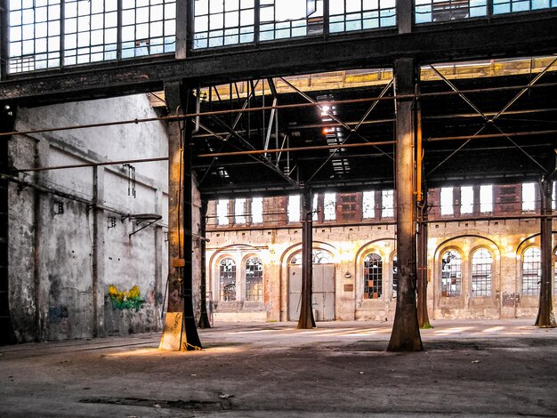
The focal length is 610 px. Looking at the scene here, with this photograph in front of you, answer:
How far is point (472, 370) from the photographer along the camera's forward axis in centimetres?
767

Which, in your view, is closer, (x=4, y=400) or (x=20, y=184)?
(x=4, y=400)

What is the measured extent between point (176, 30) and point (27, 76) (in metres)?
3.99

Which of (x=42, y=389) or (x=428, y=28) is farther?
(x=428, y=28)

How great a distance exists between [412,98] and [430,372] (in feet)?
17.1

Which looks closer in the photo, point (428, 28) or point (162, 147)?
point (428, 28)

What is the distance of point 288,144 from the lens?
20.2m

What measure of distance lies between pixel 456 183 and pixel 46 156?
14.3m

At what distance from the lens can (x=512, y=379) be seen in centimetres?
682

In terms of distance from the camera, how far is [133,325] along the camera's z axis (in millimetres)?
19516

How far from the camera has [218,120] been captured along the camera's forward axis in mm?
14484

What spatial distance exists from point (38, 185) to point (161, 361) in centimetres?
751

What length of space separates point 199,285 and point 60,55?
12.7 metres

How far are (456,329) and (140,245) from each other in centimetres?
1087

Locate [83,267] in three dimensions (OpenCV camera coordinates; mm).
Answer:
(-5437, 1622, 17031)

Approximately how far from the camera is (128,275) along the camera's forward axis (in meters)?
19.5

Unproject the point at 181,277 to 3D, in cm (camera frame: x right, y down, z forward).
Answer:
(-184, 128, 1152)

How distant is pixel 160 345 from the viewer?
37.9 ft

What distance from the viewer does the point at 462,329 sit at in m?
20.3

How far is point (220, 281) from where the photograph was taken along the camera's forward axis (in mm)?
37625

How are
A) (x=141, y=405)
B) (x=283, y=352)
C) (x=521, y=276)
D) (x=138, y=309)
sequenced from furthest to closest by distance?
(x=521, y=276), (x=138, y=309), (x=283, y=352), (x=141, y=405)

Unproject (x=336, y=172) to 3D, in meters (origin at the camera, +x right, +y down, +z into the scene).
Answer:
(2.25, -1.39, 23.64)

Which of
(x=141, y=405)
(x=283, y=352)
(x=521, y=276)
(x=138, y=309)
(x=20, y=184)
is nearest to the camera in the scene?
(x=141, y=405)
